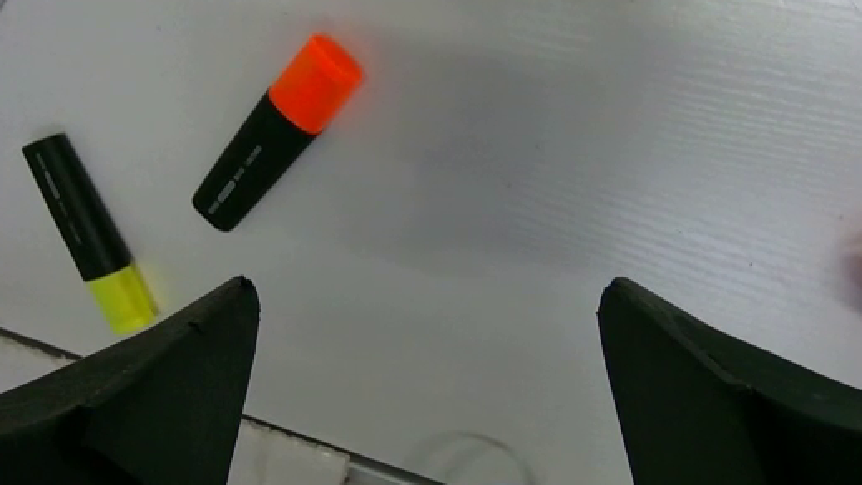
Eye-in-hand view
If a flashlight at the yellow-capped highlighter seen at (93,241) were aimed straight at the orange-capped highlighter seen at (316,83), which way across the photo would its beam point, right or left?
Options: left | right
right
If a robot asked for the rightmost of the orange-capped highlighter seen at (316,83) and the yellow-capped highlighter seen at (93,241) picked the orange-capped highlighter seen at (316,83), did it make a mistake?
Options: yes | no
no
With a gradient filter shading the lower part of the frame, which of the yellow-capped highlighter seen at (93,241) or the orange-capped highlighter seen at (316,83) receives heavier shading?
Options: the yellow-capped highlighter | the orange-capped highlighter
the yellow-capped highlighter
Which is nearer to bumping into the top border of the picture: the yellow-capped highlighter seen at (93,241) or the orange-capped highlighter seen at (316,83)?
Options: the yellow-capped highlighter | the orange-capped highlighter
the orange-capped highlighter
